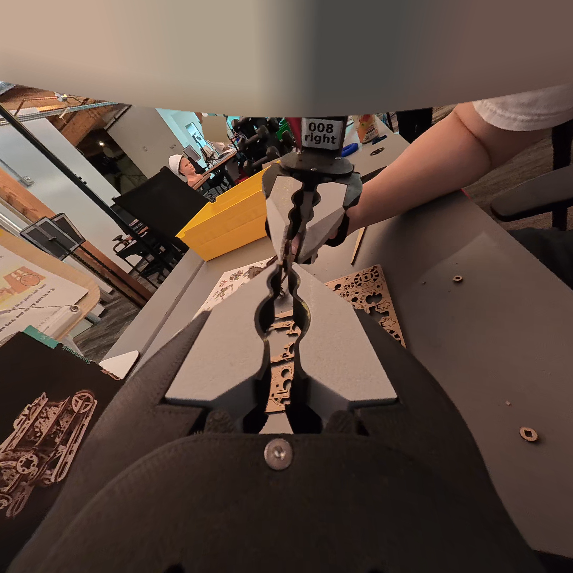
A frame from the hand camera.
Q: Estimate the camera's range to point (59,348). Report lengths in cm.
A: 31.0 centimeters.
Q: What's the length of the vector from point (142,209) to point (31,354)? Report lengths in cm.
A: 88.5 centimeters.
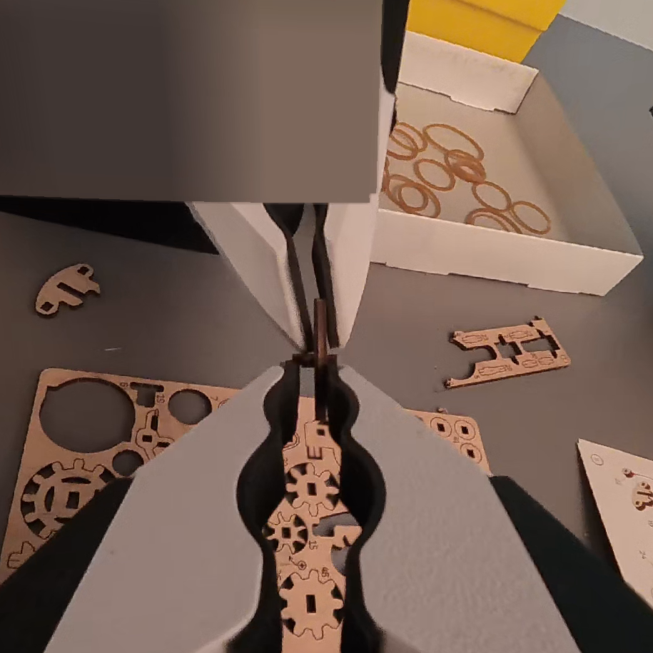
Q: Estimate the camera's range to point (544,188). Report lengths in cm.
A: 41.7 centimeters.
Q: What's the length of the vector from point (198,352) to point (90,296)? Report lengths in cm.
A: 4.9 centimeters.
